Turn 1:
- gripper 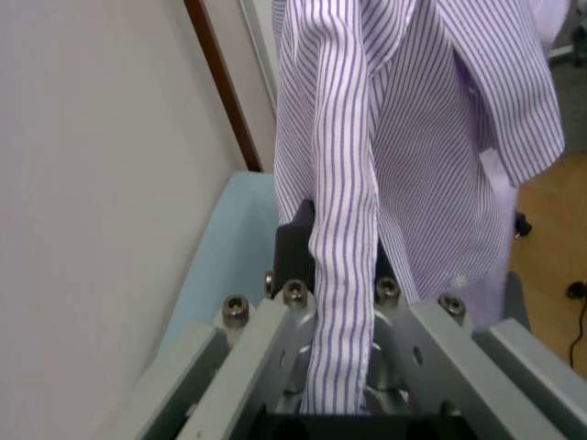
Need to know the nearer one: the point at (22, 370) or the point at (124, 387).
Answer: the point at (22, 370)
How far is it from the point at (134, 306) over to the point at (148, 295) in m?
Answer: 0.034 m
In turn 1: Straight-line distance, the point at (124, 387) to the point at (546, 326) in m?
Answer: 1.343 m
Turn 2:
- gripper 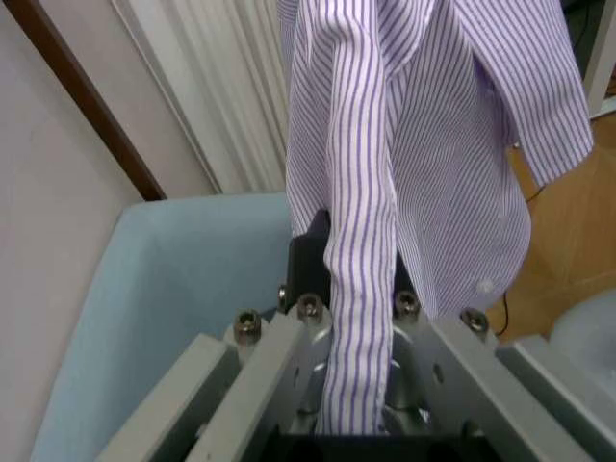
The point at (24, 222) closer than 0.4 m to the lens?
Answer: no
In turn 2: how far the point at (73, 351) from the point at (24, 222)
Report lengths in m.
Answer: 0.181 m
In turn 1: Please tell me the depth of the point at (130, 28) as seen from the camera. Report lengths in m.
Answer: 0.617 m
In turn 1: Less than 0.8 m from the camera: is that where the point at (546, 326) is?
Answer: no
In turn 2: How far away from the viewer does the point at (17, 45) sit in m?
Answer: 0.597 m
